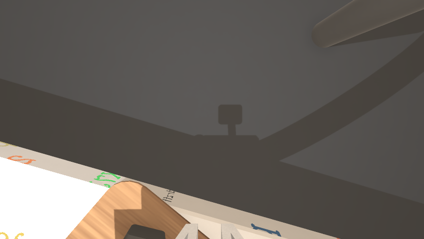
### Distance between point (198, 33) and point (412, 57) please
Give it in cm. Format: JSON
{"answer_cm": 75.3}

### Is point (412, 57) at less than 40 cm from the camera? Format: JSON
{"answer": false}

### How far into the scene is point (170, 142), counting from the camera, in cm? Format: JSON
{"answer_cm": 90.6}

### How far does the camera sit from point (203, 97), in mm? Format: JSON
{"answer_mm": 890}

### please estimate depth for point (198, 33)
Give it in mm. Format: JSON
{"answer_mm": 867}

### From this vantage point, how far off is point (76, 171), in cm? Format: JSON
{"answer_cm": 17.7}

